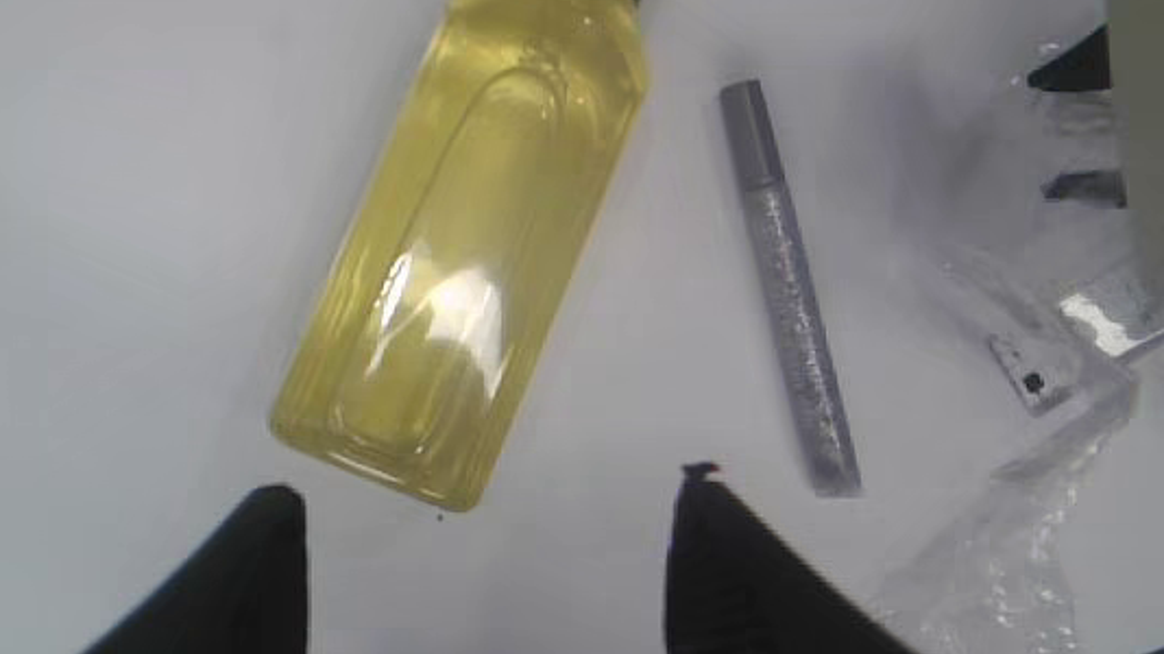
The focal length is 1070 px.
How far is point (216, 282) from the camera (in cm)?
31.8
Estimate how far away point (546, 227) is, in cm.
28.0
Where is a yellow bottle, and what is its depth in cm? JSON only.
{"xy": [467, 227], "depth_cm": 27.4}
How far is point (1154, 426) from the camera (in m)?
0.345
